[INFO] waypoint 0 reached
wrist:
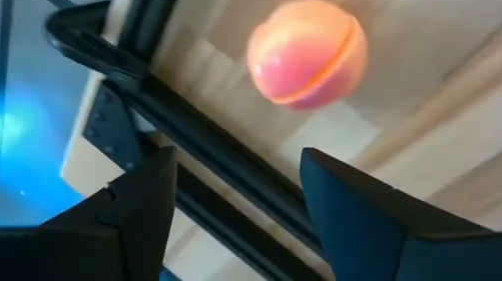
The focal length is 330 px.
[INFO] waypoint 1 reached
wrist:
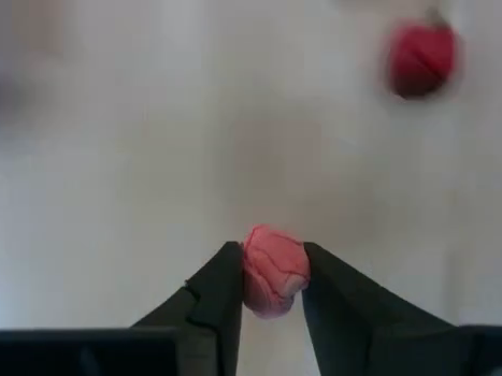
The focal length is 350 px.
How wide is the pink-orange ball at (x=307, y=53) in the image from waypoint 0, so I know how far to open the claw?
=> 6 cm wide.
